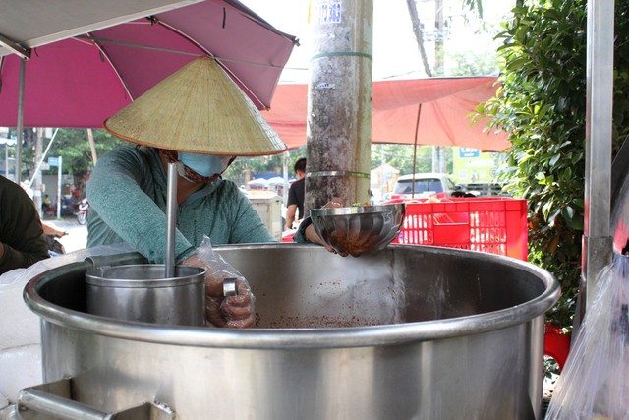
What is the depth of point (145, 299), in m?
0.958
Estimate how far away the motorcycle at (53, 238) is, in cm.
457.0
